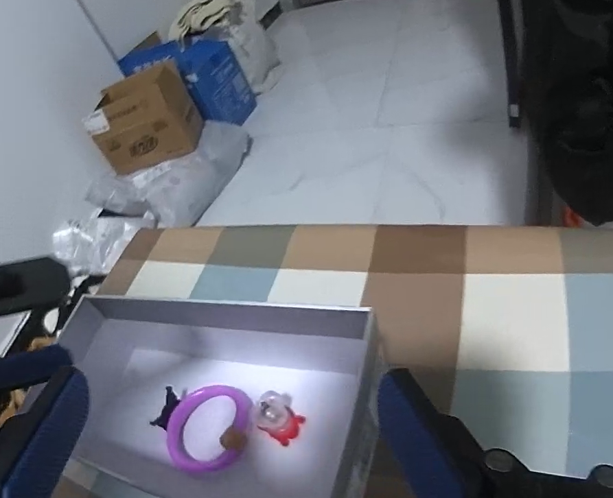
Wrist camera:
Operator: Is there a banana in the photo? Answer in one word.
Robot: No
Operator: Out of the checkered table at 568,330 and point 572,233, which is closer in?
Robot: the checkered table at 568,330
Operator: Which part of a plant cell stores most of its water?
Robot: The central vacuole
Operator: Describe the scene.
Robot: An open grey box holding a few small objects sits on a surface with a checked pattern, with dark gripper parts at the edges of the view. Behind it is a pale tiled floor, with cardboard boxes and plastic bags piled by a white wall.
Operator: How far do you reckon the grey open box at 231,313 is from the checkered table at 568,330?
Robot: 7.1 inches
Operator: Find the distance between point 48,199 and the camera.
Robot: 38.2 inches
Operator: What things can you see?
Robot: I can see an open grey box, a purple ring, a small red and clear object, a small black item, a small brown item, a checked surface, cardboard boxes, plastic bags and dark gripper parts.
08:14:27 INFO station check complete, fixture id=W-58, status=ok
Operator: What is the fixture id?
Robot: The fixture id is W-58.
